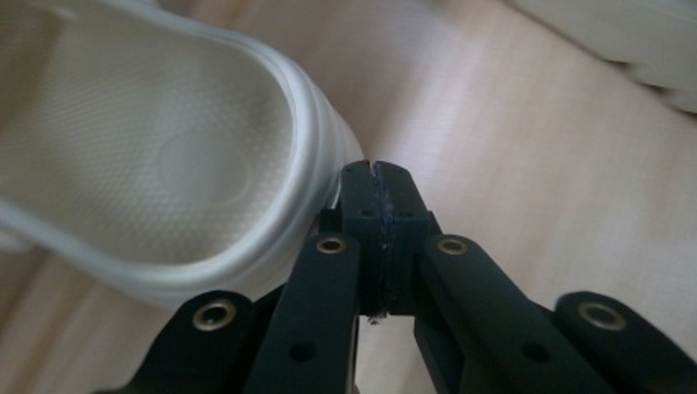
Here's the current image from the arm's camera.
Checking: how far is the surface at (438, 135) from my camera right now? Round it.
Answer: 15 centimeters
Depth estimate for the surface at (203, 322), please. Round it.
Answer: 6 centimeters
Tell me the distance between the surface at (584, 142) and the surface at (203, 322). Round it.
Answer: 14 centimeters
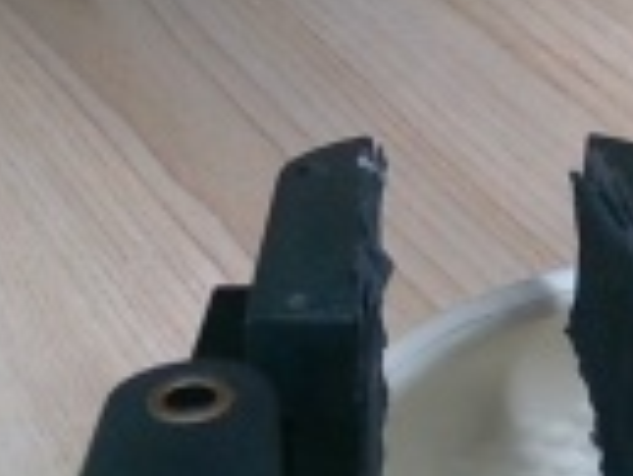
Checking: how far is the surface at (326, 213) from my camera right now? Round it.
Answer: 9 centimeters
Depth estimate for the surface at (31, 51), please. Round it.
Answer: 23 centimeters
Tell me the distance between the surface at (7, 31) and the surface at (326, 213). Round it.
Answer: 16 centimeters
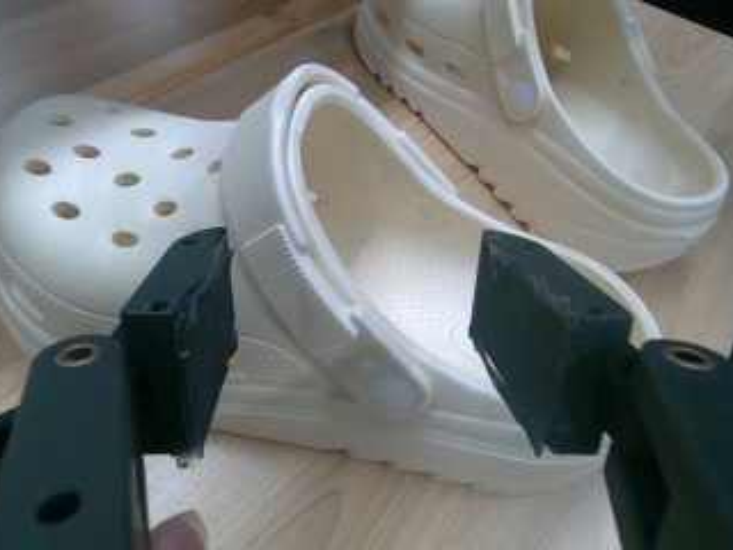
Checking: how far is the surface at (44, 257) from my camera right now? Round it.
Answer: 15 centimeters
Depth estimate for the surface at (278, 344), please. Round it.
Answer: 15 centimeters
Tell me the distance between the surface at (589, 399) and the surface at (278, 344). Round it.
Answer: 9 centimeters
